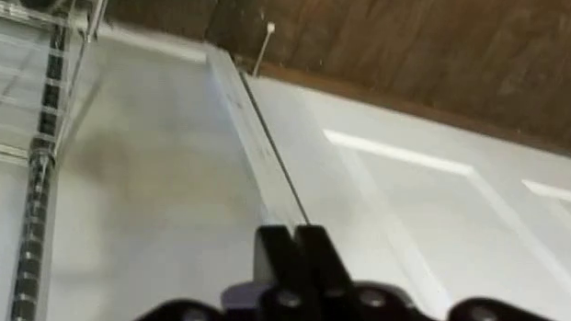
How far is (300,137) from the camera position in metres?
1.15

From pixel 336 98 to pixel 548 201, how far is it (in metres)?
0.43

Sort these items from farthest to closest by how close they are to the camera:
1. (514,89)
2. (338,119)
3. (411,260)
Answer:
(514,89)
(338,119)
(411,260)

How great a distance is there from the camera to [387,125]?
1.38 metres

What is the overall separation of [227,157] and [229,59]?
42.2 cm

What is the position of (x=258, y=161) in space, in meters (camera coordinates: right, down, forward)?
(-0.041, 0.002, 0.990)

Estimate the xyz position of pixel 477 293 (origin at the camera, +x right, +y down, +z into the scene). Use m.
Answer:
(0.240, 0.172, 0.899)

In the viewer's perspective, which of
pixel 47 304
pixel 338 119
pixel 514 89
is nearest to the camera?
pixel 47 304

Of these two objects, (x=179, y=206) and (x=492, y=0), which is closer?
(x=179, y=206)

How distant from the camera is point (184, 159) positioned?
904 millimetres

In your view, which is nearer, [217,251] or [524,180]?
[217,251]

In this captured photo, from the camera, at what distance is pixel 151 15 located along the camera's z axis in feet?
4.22

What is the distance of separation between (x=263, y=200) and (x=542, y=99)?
907mm

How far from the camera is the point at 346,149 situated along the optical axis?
1182 millimetres

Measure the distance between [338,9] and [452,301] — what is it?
69.0cm

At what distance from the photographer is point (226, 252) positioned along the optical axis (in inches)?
29.06

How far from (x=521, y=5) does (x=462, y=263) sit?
684 millimetres

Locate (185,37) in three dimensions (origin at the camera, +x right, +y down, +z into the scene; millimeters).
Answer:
(-198, -240, 1326)

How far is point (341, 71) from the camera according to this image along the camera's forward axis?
1430 mm

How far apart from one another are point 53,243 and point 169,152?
12.02 inches

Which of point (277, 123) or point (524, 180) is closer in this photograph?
point (277, 123)

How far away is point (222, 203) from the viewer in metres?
0.83

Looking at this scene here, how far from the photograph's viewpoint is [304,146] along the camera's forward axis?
111.9 cm
